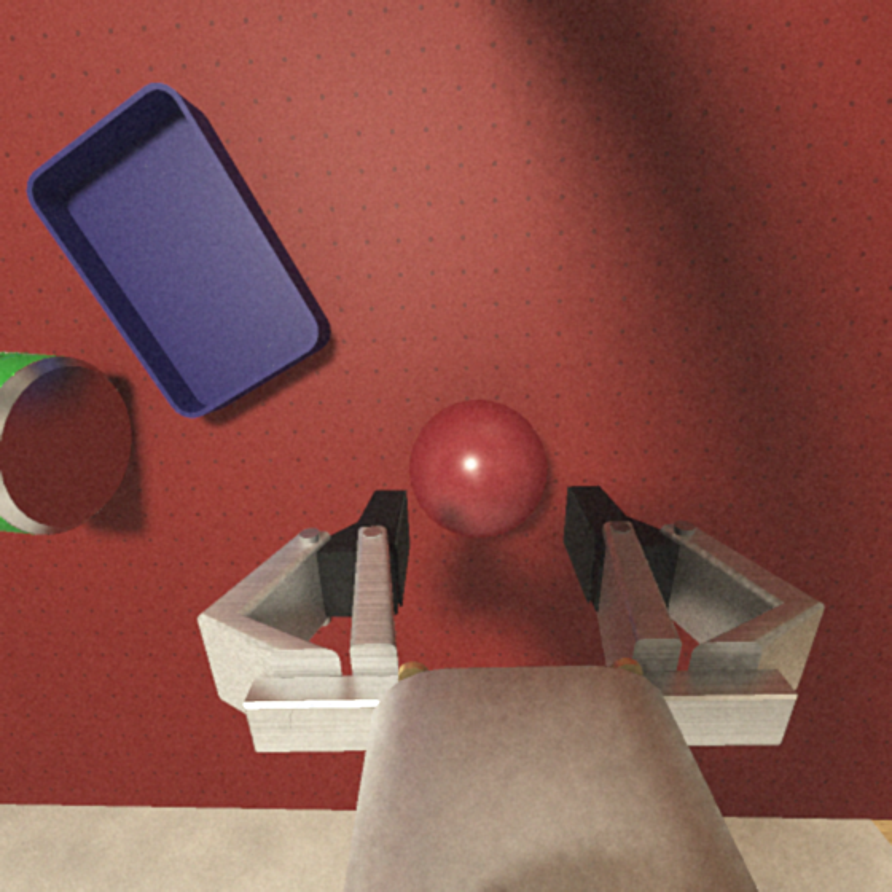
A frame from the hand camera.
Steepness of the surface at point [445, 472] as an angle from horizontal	30°
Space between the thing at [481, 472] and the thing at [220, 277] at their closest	6.6 cm
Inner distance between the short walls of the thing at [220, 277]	12.5 cm
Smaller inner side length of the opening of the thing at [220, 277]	8.4 cm
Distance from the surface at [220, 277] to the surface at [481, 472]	17.0 cm
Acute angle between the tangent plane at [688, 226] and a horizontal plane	0°
